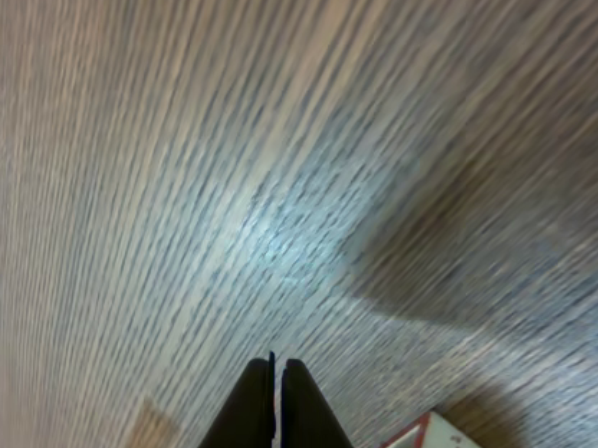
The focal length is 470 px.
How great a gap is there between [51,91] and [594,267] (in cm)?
13.5

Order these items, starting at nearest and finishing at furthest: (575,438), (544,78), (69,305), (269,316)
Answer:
(544,78)
(575,438)
(269,316)
(69,305)

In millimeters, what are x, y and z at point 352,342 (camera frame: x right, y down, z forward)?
(13, 29, 115)

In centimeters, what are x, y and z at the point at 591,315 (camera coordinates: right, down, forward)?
(5.3, 1.7, 8.8)

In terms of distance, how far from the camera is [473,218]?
8.9 cm

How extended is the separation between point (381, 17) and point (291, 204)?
0.04 metres

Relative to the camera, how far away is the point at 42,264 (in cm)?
16.4

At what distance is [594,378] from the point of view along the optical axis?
0.304 feet

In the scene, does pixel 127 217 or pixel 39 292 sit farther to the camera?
pixel 39 292

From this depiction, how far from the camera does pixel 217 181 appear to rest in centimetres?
11.2

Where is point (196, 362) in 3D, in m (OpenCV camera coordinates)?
(-0.033, 0.044, 0.147)

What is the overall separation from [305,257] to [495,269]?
0.134ft

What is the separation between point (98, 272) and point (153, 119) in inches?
2.48

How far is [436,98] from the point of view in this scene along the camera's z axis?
83mm

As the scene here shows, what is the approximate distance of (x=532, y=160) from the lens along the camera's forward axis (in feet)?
0.27

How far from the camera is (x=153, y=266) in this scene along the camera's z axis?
13.6 cm

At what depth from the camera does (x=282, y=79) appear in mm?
94

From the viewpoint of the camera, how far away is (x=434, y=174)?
0.09 m

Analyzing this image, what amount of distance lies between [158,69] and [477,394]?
0.338 ft

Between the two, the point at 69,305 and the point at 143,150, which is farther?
the point at 69,305

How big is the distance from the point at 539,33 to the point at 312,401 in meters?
0.07

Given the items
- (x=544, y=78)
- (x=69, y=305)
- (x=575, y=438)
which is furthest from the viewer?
(x=69, y=305)

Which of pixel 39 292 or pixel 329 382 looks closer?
pixel 329 382
